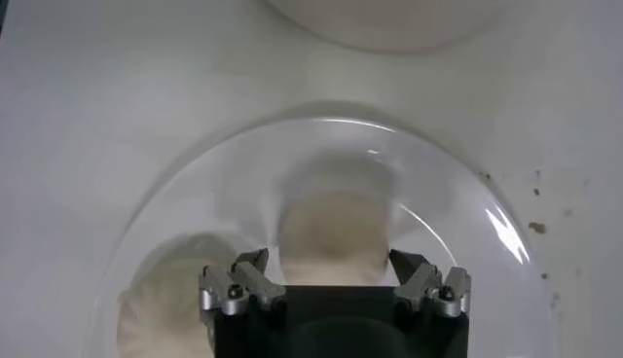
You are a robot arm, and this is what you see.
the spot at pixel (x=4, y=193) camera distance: 236 millimetres.
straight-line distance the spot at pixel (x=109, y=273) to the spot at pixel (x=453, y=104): 295 millimetres.
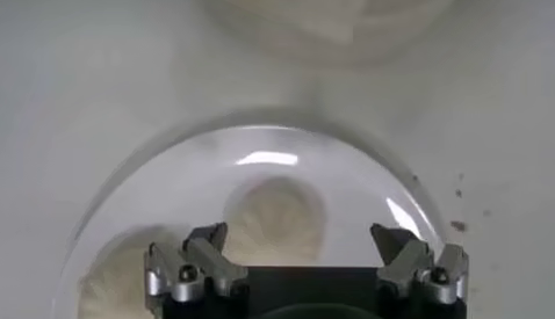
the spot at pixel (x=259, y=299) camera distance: 146 millimetres.
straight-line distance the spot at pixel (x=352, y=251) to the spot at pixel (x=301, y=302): 194 millimetres.
